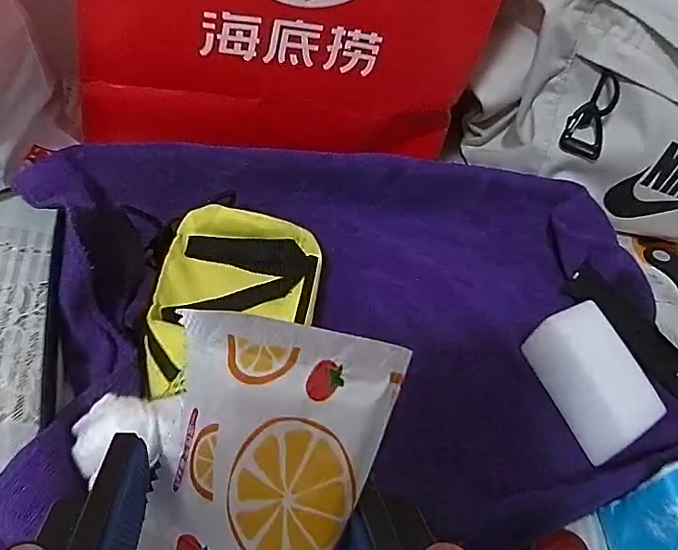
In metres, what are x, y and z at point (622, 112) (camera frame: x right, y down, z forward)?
(0.205, -0.115, 0.356)

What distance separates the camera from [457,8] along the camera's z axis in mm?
285

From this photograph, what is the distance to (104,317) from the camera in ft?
0.75

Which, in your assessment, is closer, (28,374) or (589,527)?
(28,374)

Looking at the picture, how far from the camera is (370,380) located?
0.294 feet

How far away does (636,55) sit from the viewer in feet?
1.10

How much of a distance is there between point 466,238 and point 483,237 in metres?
0.01

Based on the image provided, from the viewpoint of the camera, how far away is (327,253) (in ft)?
1.02

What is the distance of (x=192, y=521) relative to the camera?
103 mm

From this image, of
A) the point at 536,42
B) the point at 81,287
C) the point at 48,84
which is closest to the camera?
the point at 81,287

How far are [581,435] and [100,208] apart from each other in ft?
0.88

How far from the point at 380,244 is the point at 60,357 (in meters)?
0.19

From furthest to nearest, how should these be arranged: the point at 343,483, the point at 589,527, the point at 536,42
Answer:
the point at 536,42, the point at 589,527, the point at 343,483

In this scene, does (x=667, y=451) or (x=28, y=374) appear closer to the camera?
(x=28, y=374)

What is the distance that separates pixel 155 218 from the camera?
0.26 m

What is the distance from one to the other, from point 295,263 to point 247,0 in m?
0.14

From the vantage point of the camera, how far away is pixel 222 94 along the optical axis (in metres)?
0.30

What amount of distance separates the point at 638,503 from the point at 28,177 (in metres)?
0.33

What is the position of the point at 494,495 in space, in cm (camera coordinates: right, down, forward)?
(7.6, 10.1, 24.7)

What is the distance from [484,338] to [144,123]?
22.7 cm

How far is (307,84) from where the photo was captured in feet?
1.00

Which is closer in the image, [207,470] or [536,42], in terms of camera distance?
[207,470]

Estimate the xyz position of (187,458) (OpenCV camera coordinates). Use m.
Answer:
(-0.029, 0.036, 0.105)
